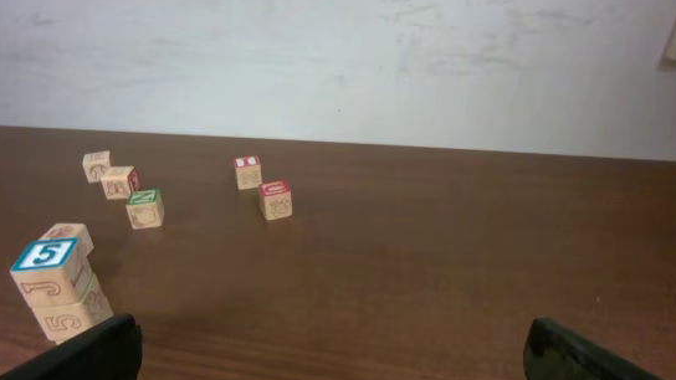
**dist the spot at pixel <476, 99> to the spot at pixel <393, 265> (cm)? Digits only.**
31.2

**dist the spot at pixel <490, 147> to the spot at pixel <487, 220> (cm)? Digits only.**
19.6

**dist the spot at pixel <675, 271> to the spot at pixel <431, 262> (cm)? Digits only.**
22.7

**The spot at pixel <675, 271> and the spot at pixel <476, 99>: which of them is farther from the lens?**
spot at pixel <476, 99>

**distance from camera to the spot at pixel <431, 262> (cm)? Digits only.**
38.8

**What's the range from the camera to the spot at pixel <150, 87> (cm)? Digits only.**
62.4

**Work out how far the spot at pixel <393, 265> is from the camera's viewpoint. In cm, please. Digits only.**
38.4

